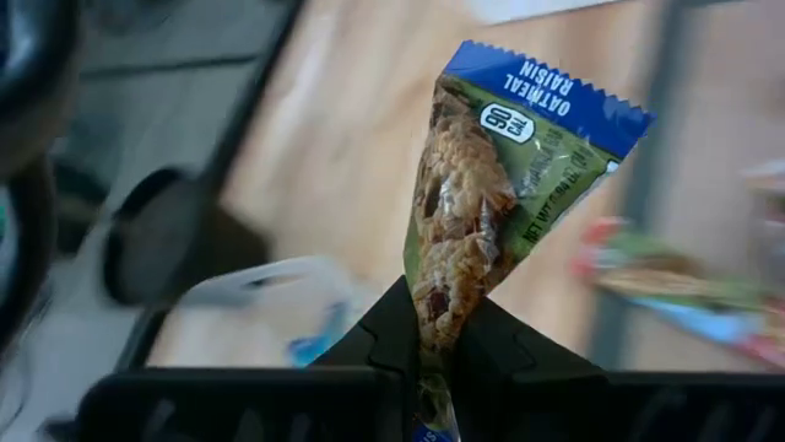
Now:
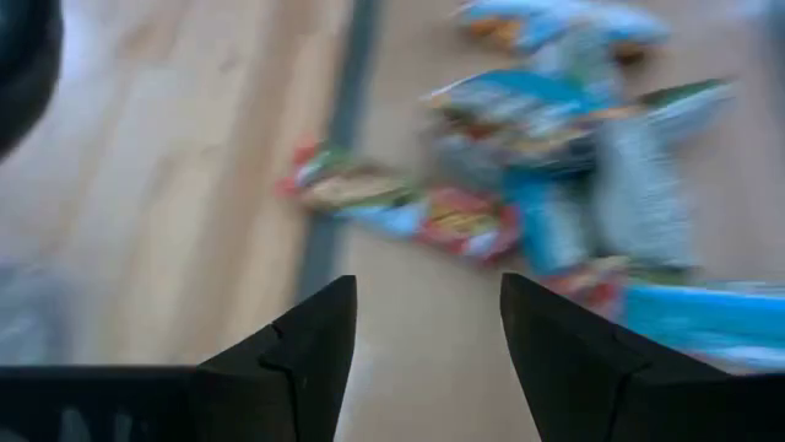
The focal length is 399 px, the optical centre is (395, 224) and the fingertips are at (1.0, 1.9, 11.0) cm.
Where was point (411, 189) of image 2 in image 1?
[735, 301]
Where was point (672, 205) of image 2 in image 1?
out of view
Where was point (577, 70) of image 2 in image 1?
out of view
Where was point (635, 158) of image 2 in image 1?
out of view
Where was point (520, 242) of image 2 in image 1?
out of view
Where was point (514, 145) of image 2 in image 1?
out of view
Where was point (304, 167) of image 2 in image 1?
[597, 248]
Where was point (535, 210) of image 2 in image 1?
out of view
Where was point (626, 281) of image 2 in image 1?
out of view
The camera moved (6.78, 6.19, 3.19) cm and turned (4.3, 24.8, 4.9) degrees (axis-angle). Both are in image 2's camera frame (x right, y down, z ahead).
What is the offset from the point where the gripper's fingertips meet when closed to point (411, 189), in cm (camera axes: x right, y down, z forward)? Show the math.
Match in image 1: (735, 301)
Lens distortion: small
Without the rotation = (735, 301) rotated by (-4.3, -24.8, -4.9) degrees = (514, 296)
Shift in y = 296 - 189 = 107 px
Pixels from centre = 296 - 224 = 72 px
Depth = (focal length * move down - pixels from centre * move ahead) / shift = (399 * 6.19 - 72 * 3.19) / 107 = (2469.81 - 229.68) / 107 = 2240.13 / 107 = 20.9 cm
Right of the camera = (x - centre x) * depth / focal length = (411 - 395) * 20.9 / 399 = 0.8 cm
Down from the camera = (y - centre y) * depth / focal length = (189 - 224) * 20.9 / 399 = -1.8 cm
Offset = (right, down, depth) - fingertips = (0.8, -1.8, 20.9) - (1.0, 1.9, 11.0) = (-0.2, -3.7, 9.9) cm
Would the fingertips close on that exact spot? no
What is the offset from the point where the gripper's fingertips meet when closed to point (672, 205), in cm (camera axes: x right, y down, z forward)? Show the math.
Match in image 1: out of view, so can't triangulate
Estimated depth ~ 17.2 cm
Right of the camera ~ 12.1 cm
Down from the camera ~ -0.8 cm
Offset = (right, down, depth) - fingertips = (12.1, -0.8, 17.2) - (1.0, 1.9, 11.0) = (11.1, -2.7, 6.2) cm
Would the fingertips close on that exact spot? no
